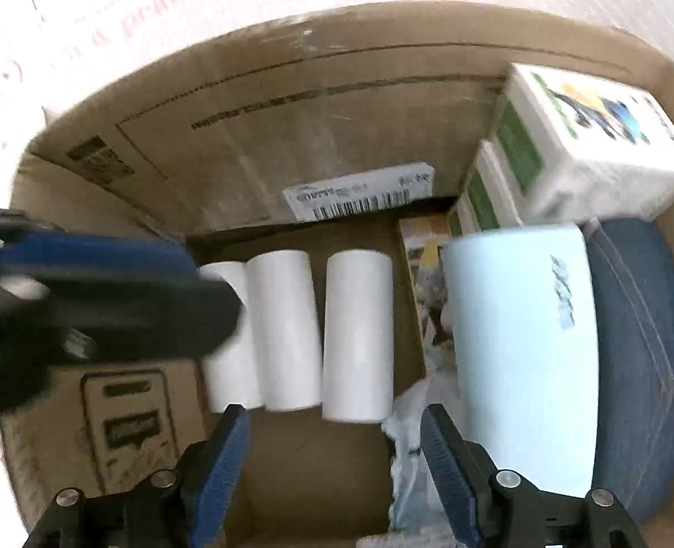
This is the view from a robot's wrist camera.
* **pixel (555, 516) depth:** 61 mm
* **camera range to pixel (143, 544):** 46 mm
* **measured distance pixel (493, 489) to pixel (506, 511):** 8 mm
